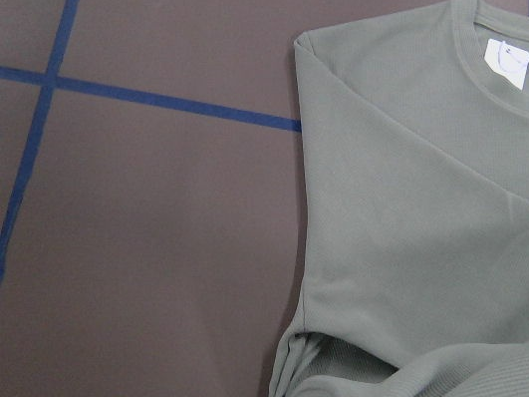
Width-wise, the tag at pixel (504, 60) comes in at 4.0 cm.
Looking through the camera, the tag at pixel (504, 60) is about 41.8 cm away.
